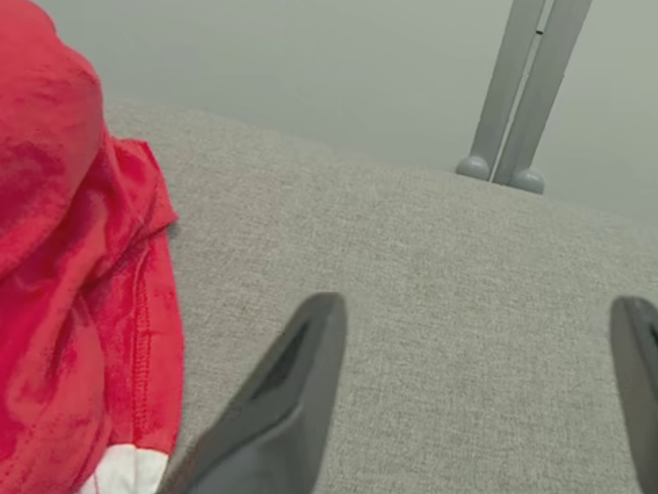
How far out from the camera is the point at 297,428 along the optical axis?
8.1cm

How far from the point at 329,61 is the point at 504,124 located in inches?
8.16

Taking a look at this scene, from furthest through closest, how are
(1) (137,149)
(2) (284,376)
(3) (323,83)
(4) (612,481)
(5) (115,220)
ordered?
1. (3) (323,83)
2. (1) (137,149)
3. (5) (115,220)
4. (4) (612,481)
5. (2) (284,376)

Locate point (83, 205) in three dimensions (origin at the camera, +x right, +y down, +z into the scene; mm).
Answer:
(-94, -16, 281)

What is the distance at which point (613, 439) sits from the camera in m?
0.25

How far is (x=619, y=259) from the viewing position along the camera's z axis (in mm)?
370

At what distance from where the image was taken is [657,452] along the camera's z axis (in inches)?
3.04

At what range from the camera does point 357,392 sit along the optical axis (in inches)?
10.20

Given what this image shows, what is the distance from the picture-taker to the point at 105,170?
0.972 ft

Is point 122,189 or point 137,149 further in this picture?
point 137,149

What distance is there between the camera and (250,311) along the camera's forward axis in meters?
0.29

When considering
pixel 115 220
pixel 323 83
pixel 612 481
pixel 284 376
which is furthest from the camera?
pixel 323 83

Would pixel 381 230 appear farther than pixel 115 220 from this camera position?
Yes

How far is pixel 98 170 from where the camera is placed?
0.29 meters

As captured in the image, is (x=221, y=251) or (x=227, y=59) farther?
(x=227, y=59)

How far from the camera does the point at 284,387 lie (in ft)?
0.28

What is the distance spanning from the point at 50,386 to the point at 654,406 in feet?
0.64

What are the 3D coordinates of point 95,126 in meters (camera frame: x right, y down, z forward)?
(-0.084, -0.044, 0.265)

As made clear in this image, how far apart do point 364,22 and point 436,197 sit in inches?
14.42

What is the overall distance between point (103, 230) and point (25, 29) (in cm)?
7.6

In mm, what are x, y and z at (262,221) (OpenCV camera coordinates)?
(-32, -13, 350)

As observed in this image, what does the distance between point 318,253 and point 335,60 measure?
1.499ft

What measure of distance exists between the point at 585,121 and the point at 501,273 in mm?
468
